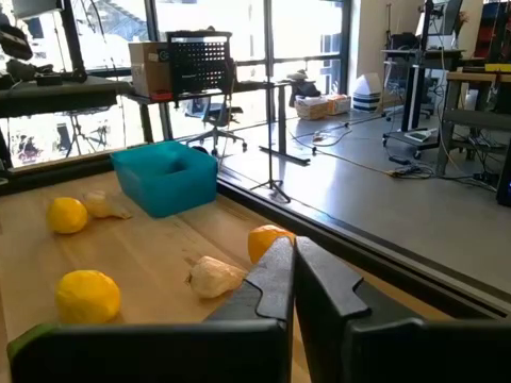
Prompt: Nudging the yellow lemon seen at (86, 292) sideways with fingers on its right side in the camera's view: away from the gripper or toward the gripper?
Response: away from the gripper

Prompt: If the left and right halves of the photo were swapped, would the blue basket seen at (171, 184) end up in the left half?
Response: no

